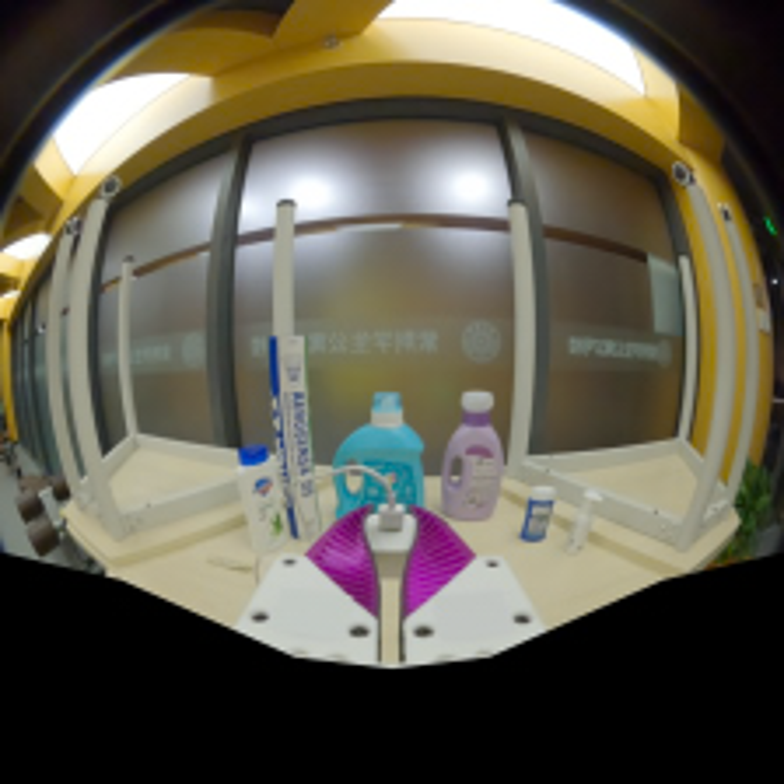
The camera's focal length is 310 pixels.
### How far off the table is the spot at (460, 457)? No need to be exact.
About 13 centimeters.

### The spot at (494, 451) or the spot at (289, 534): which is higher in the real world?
The spot at (494, 451).

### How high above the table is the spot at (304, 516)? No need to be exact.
About 5 centimeters.

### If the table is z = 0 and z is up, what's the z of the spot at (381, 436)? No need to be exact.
About 19 centimeters.

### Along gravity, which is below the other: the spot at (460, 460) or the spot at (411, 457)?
The spot at (460, 460).

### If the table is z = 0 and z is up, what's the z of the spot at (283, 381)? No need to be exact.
About 30 centimeters.

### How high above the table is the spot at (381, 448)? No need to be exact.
About 17 centimeters.

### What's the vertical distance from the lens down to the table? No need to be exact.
About 40 centimeters.

